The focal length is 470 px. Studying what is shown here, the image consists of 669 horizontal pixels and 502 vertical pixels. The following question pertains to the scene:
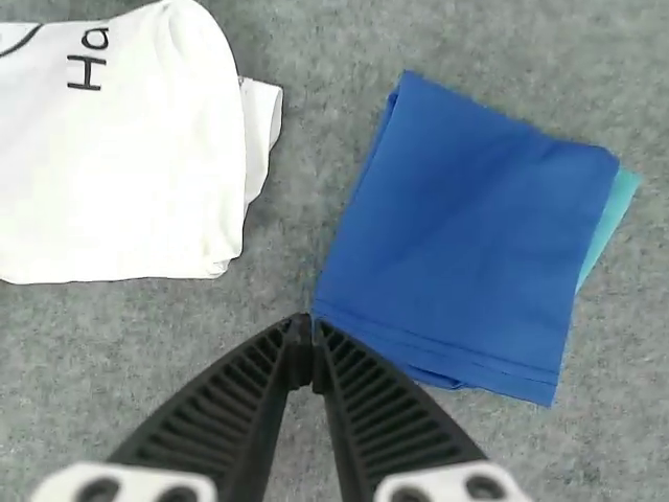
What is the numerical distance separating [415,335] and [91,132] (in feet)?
0.683

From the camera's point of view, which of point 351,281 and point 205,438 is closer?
point 205,438

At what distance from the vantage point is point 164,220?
254mm

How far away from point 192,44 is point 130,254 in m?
0.117

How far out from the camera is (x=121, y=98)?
25.3cm

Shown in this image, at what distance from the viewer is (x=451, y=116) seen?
283mm

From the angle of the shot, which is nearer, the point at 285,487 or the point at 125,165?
the point at 125,165

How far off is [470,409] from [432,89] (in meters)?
0.209

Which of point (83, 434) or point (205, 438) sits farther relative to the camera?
point (83, 434)

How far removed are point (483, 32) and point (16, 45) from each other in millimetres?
282

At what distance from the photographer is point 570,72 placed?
333 mm

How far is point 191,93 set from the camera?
256 mm

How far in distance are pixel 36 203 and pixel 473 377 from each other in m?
0.253

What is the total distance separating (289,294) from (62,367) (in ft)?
0.441

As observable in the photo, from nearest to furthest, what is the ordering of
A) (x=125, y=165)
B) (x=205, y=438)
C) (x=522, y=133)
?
1. (x=205, y=438)
2. (x=125, y=165)
3. (x=522, y=133)

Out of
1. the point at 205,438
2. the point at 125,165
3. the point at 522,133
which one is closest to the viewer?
the point at 205,438

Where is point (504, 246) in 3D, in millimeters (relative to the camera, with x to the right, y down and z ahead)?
(93, -3, 274)

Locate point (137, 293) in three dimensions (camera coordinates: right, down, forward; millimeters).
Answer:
(-122, 24, 277)

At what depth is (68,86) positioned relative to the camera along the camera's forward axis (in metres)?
0.250

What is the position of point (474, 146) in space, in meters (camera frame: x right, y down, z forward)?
(0.078, -0.063, 0.284)

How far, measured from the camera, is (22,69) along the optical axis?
0.820 feet

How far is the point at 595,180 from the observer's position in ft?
0.909

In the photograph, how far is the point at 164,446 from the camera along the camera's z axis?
0.083 m
